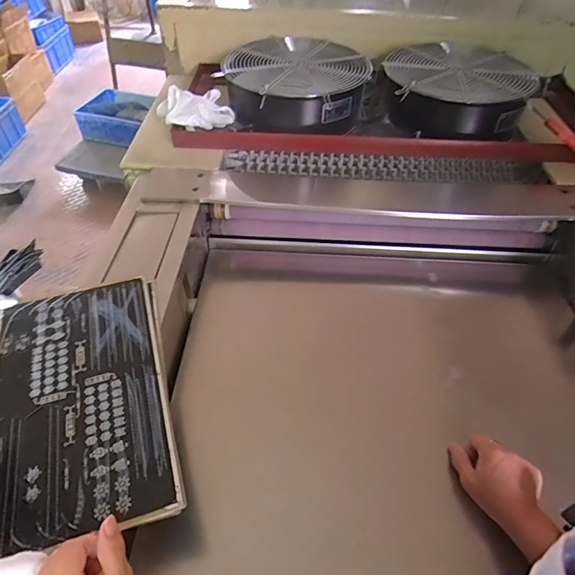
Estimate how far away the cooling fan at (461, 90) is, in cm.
93.2
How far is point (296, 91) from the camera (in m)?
0.900
